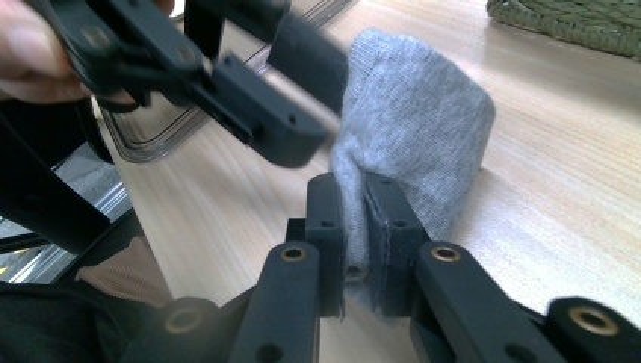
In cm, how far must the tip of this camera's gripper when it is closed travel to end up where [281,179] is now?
5.3

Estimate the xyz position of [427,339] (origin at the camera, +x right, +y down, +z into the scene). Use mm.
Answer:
(21, 31, 64)

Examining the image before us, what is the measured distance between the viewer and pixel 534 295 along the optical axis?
0.100 m

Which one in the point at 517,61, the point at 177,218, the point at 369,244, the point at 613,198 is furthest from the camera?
the point at 177,218

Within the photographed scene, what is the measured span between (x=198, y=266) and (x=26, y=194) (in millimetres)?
345

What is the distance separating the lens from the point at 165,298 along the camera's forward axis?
0.251m

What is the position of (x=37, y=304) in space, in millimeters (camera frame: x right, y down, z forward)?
(-203, 90, 234)

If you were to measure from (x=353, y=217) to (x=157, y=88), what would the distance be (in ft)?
0.242

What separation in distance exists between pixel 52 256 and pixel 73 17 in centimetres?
143.4

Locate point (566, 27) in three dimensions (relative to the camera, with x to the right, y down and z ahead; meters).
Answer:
(0.103, -0.063, 0.136)

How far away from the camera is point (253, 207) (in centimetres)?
15.5

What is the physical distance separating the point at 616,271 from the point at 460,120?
0.066 m

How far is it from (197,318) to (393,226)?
4.1cm

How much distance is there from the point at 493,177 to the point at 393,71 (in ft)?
0.215

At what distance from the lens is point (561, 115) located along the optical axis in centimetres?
12.5

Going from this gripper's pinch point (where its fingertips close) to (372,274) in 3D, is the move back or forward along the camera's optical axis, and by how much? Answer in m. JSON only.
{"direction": "back", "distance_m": 0.033}

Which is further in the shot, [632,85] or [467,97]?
[632,85]

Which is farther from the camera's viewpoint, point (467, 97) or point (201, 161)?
point (201, 161)

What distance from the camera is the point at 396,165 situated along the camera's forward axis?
0.089 meters

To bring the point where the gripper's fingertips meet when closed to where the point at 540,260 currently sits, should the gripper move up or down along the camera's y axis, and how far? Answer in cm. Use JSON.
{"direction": "down", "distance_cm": 1.9}

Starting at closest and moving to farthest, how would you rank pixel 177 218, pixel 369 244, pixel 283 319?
pixel 283 319
pixel 369 244
pixel 177 218

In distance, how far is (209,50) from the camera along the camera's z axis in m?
0.169

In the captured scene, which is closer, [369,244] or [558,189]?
[369,244]

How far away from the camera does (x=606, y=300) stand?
0.307 feet

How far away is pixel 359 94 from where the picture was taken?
9.1 centimetres

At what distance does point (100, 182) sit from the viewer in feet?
4.289

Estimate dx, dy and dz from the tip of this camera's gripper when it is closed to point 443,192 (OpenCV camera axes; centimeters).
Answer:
(2.6, -0.3, -2.1)
